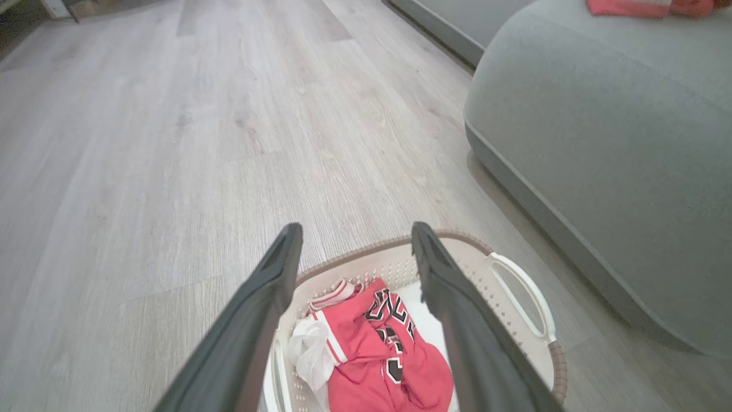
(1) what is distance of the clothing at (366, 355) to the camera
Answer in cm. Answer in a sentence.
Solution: The clothing at (366, 355) lies at roughly 33.8 cm from the camera.
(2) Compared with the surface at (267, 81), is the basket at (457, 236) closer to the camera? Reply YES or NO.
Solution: YES
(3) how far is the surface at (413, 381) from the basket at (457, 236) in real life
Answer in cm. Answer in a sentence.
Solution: Going straight from the basket at (457, 236) to the surface at (413, 381) covers 19.1 cm.
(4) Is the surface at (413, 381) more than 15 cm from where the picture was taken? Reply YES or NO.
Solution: YES
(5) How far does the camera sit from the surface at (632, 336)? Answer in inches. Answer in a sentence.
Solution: The surface at (632, 336) lies at roughly 17.0 in from the camera.
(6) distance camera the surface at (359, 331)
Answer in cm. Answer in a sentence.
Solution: The surface at (359, 331) is at a depth of 35.5 cm.
